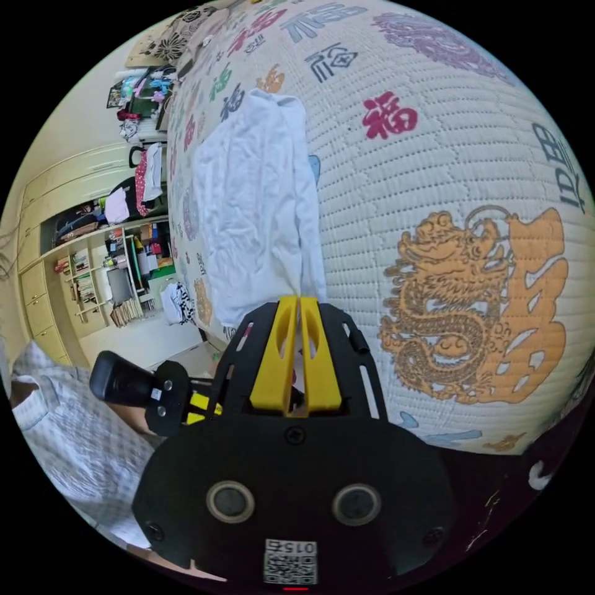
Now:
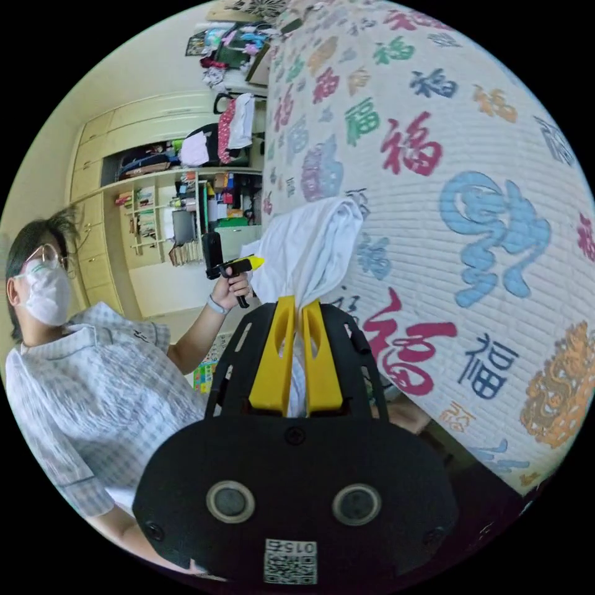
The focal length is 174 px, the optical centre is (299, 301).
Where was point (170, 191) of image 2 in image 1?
[102, 251]
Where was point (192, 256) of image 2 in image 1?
[132, 314]
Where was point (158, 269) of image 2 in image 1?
[104, 334]
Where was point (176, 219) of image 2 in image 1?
[112, 279]
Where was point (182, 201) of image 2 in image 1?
[114, 259]
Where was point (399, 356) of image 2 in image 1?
hidden
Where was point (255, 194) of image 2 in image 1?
hidden
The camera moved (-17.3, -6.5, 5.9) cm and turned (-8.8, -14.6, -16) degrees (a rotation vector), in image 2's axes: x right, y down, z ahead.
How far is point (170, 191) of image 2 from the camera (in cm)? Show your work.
Match in image 1: (102, 251)
Lens distortion: too large to triangulate
Estimated depth ≈ 178.6 cm
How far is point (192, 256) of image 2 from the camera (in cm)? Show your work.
Match in image 1: (132, 314)
Lens distortion: too large to triangulate
Estimated depth ≈ 194.1 cm
